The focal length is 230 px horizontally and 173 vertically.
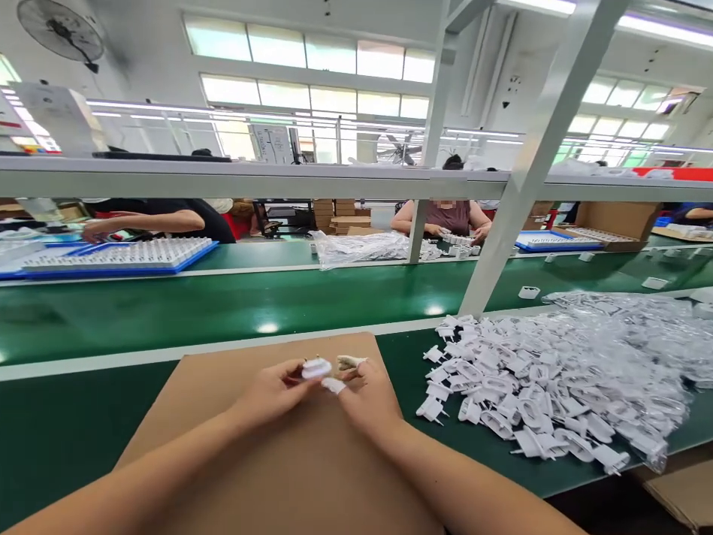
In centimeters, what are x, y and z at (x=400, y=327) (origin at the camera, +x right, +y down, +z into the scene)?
(11.0, 19.6, 57.1)

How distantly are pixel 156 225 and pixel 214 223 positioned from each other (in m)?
0.379

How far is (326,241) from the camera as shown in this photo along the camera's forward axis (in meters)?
1.050

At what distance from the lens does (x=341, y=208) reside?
317.1cm

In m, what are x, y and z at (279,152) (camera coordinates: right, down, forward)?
(-0.858, -1.756, 2.828)

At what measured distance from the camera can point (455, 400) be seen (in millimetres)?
379

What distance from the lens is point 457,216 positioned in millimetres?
1336

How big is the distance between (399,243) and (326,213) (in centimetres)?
232.0

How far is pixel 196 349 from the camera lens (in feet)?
1.745

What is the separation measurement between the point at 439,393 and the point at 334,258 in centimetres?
69.7

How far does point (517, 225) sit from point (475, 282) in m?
0.191

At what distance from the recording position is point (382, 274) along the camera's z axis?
892 millimetres

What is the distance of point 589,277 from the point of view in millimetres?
875

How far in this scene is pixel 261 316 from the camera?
0.899 metres

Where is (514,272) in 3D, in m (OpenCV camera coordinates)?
(0.654, 0.027, 0.903)

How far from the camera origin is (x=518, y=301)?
705 millimetres
